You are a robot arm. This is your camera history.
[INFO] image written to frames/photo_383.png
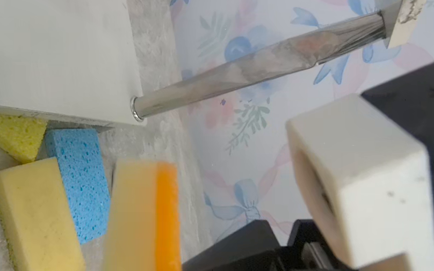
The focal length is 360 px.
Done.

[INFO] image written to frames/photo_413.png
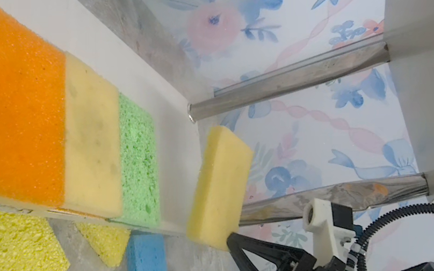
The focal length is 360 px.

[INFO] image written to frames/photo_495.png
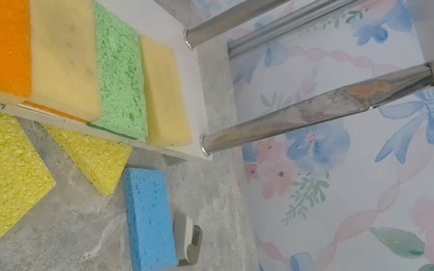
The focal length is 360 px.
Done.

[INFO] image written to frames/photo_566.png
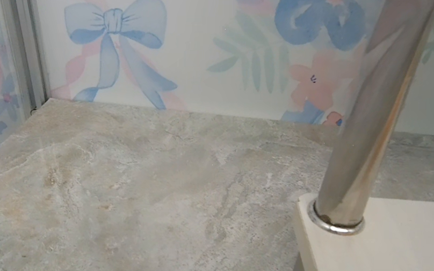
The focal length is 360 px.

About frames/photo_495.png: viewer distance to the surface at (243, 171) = 81.2 cm.
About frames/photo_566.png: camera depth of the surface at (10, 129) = 46.3 cm.
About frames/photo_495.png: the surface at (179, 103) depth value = 43.5 cm.
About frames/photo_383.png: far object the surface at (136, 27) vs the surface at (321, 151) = The surface at (136, 27).
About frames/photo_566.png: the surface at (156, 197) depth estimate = 32.7 cm.
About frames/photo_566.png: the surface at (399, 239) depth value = 21.2 cm.
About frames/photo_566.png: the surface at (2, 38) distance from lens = 43.7 cm.
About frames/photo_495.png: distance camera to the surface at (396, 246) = 72.2 cm.
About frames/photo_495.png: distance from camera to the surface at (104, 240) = 38.1 cm.
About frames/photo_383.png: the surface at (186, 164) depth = 69.7 cm.
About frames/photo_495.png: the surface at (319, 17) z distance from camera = 91.7 cm.
